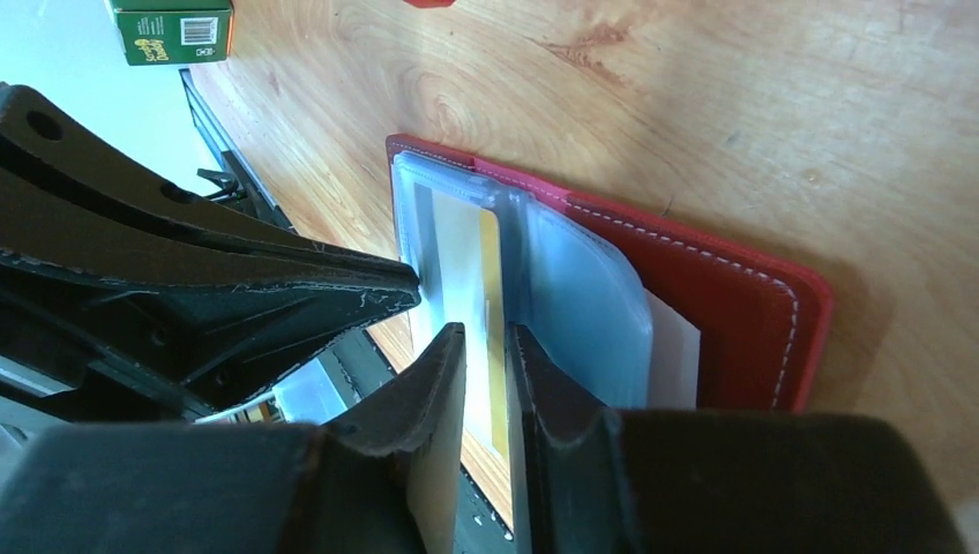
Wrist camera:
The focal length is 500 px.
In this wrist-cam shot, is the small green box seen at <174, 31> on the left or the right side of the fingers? left
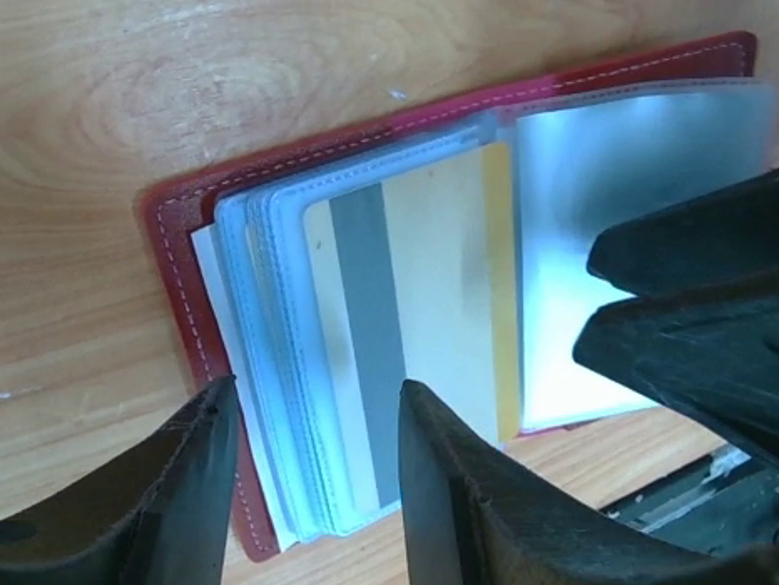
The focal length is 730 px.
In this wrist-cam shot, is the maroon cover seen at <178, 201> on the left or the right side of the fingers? left
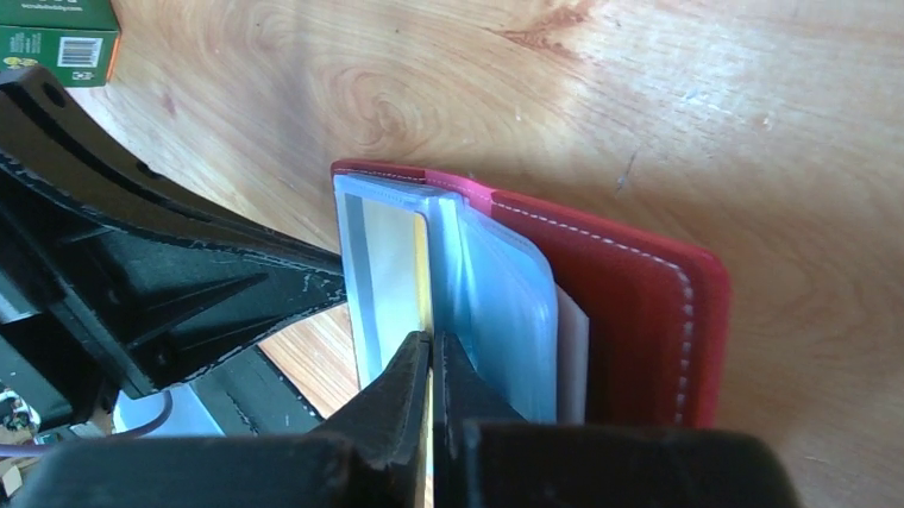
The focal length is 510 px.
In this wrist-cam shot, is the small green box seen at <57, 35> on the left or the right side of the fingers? left
